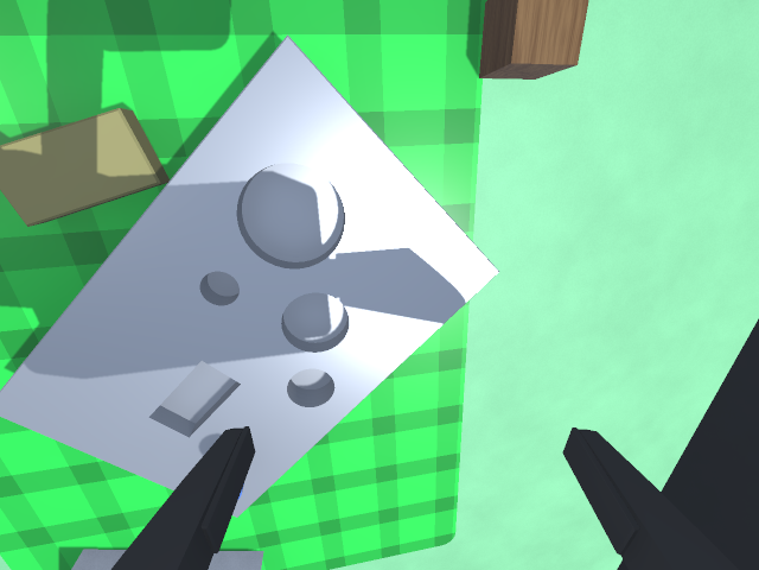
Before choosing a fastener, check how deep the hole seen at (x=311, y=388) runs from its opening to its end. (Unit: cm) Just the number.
1.3

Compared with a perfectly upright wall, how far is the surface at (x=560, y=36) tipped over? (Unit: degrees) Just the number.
90

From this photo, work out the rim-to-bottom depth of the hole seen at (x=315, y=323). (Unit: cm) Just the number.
0.8

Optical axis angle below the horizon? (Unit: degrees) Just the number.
67

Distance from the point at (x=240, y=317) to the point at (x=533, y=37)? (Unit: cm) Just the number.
14.9

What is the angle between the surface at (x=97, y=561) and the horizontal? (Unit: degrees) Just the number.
90

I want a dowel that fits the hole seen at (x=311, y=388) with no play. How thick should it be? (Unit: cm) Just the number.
2.2

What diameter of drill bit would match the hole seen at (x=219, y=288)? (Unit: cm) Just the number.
1.5

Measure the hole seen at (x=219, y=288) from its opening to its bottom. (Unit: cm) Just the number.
0.9

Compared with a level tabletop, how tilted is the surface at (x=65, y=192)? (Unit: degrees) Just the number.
0

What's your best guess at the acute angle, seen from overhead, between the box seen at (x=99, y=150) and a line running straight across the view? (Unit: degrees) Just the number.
17

